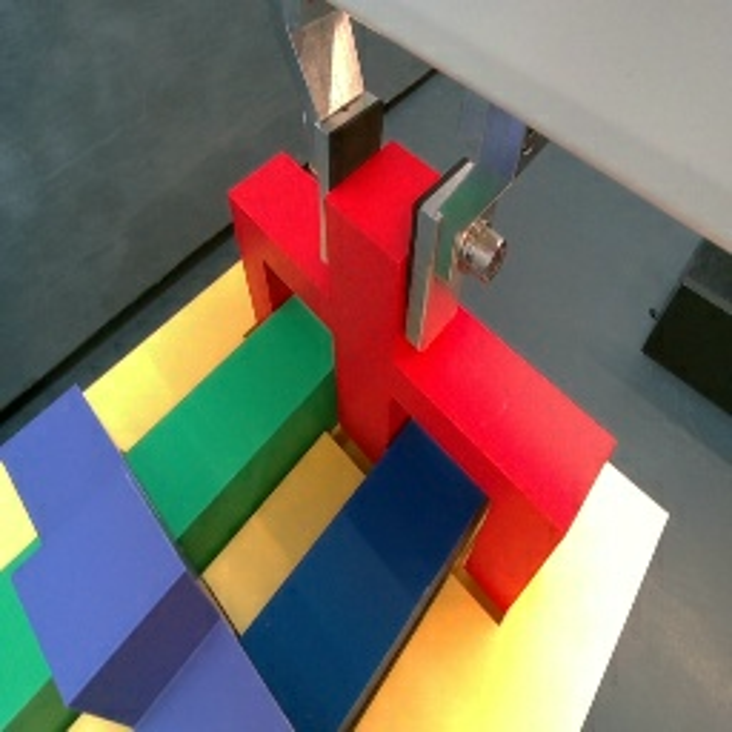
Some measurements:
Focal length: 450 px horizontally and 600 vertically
The yellow board at (x=613, y=616) to the blue block at (x=373, y=561), how far? roughly 10.0 cm
Next, the distance between the spot at (x=636, y=255) and the green block at (x=230, y=430). roughly 32.5 cm
Which of the spot at (x=427, y=315) and the yellow board at (x=613, y=616) is at the front, depth-wise? the spot at (x=427, y=315)
How far off is the green block at (x=230, y=430) from whoever took this picture? roughly 17.8 cm
So is the spot at (x=636, y=255) further from the camera than 50 cm, would you say? True or false? false
I need to know which is nearer the camera, the blue block at (x=373, y=561) or the spot at (x=147, y=150). the blue block at (x=373, y=561)
Give the 3D distance separating the spot at (x=170, y=699) and the spot at (x=241, y=47). roughly 34.4 cm
